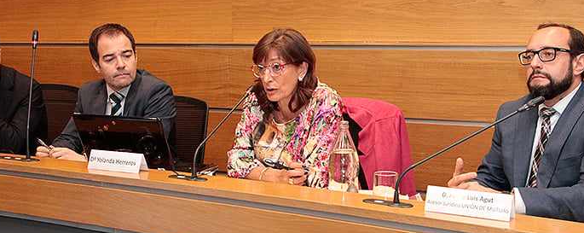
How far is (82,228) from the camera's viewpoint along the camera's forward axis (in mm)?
2048

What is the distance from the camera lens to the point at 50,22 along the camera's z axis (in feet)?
13.1

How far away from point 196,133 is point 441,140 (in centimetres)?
120

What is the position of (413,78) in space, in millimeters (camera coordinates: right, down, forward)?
(591, -183, 3159)

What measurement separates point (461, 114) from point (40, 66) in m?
2.61

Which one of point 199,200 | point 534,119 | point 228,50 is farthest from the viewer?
point 228,50

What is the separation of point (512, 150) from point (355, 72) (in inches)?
47.0

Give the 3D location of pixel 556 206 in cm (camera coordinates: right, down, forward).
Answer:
(76, 26, 188)

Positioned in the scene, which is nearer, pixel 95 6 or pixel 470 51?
pixel 470 51

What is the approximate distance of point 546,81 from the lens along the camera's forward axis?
213 cm

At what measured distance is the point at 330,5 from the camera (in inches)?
130

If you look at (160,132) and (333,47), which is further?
(333,47)

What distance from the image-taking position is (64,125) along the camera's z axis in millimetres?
3194

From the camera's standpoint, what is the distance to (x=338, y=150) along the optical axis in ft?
6.15

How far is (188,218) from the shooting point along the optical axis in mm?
1856

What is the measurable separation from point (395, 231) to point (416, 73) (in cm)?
168

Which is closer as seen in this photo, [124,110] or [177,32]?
[124,110]

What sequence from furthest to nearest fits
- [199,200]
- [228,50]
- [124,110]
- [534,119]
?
[228,50]
[124,110]
[534,119]
[199,200]

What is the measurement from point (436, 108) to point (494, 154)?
32.3 inches

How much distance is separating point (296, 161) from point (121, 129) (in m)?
0.68

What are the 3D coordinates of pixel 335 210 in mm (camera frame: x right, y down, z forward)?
(112, 241, 1659)

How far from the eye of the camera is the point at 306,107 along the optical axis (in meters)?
2.50

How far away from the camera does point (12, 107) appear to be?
3.18m
